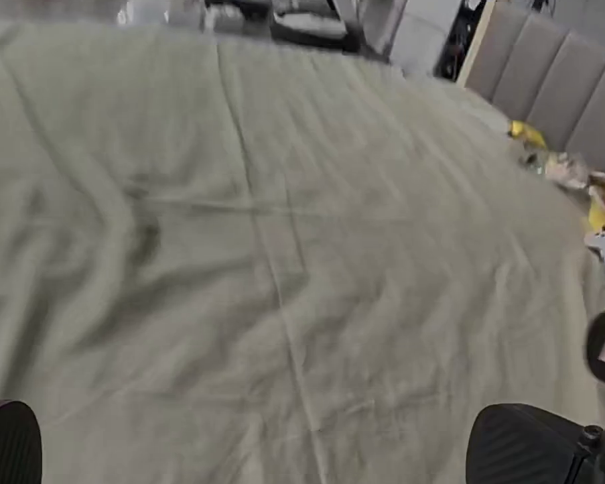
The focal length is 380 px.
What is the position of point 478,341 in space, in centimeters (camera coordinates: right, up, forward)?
(15.8, -8.9, 31.4)

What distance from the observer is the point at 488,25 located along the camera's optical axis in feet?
3.418

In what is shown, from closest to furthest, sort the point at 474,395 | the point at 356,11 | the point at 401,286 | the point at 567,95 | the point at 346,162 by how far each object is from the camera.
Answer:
the point at 474,395 → the point at 401,286 → the point at 346,162 → the point at 567,95 → the point at 356,11

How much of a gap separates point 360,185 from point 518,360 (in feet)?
0.862

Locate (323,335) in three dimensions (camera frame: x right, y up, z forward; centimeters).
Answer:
(1.6, -6.8, 27.1)

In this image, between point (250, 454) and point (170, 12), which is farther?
point (170, 12)

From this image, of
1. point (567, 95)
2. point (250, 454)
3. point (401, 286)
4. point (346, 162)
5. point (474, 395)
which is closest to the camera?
point (250, 454)

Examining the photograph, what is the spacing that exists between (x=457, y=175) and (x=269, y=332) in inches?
17.67

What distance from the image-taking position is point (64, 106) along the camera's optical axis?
15.92 inches

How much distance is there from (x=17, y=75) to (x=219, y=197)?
1.411ft

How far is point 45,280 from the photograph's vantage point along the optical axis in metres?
0.223

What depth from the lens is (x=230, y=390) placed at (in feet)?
0.712

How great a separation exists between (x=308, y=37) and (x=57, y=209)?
2.740 m

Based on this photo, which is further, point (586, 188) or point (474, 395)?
point (586, 188)

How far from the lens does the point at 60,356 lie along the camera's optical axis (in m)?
0.191

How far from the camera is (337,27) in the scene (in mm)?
2603

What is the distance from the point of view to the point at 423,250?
390mm

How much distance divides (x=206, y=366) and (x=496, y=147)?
771 mm

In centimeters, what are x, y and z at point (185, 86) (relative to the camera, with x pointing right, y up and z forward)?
(-18.0, 24.3, 54.3)

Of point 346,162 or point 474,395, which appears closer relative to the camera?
point 474,395

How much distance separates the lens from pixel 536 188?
2.152 feet

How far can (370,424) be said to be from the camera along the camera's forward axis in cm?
22.7

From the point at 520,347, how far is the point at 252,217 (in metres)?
0.285
